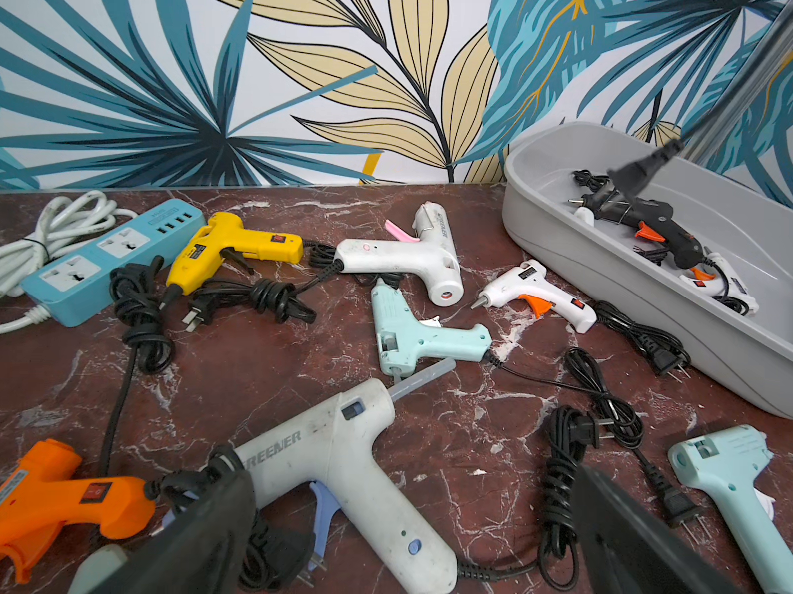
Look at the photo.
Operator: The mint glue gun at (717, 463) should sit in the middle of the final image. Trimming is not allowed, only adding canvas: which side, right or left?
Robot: Right
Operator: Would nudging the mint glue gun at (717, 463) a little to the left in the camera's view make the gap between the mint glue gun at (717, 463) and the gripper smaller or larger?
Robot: Smaller
